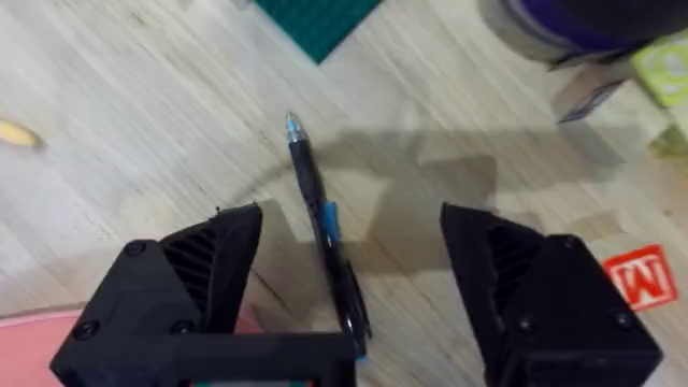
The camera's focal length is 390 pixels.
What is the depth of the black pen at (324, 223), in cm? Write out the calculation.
Actual size ≈ 14.4 cm
Endpoints: (292, 112), (364, 356)
Size in the image = √((364 - 292)² + (356 - 112)²) = 254 px
Distance = focal length · actual size / size in the image = 390 · 14.4 / 254 = 22.1 cm
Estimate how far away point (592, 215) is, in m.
0.220
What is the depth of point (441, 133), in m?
0.223
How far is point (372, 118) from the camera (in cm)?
22.5
